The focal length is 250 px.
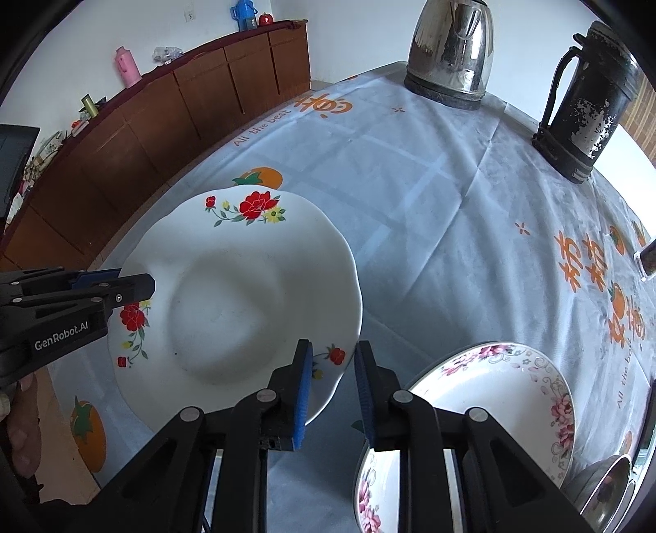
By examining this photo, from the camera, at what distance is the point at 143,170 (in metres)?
1.217

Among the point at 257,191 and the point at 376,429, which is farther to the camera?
the point at 257,191

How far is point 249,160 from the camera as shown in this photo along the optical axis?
0.261m

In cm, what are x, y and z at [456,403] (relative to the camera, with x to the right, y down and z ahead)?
(8.7, 8.4, 14.4)

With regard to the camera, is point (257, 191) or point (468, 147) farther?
point (468, 147)

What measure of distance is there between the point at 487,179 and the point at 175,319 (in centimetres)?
34.8

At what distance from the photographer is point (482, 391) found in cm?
14.4

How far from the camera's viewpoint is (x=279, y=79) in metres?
1.579

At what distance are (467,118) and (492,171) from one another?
14.6 cm

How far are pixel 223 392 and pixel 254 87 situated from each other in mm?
2150

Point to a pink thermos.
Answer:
(126,67)

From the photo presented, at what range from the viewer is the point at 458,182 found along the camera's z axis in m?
0.239

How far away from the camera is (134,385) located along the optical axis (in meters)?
0.114

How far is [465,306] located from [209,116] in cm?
196.3

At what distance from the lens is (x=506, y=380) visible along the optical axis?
0.461ft

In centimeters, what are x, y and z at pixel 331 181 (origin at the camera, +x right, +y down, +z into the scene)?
(0.1, -10.2, 24.0)

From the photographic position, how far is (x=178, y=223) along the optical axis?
0.527 feet

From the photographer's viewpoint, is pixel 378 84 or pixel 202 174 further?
pixel 378 84
